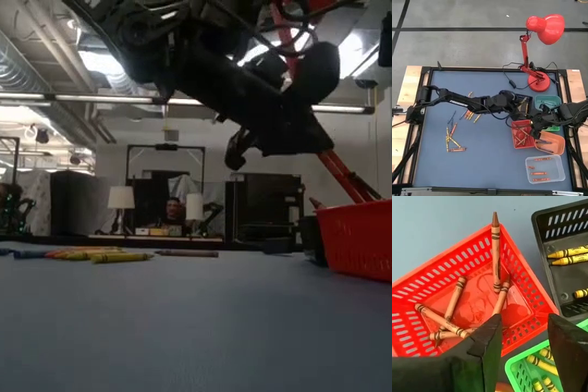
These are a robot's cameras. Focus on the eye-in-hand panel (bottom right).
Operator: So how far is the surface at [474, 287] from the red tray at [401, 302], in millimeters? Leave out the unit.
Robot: 83
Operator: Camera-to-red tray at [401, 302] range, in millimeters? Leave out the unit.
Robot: 207
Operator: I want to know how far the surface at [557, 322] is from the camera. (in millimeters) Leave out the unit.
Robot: 87
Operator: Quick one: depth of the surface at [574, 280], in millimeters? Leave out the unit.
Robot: 206
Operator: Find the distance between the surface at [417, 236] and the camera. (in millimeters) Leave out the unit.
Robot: 247
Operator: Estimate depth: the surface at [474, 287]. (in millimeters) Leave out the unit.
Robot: 225
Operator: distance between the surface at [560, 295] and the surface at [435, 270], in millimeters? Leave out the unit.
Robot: 146
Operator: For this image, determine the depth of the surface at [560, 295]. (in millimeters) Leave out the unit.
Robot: 206
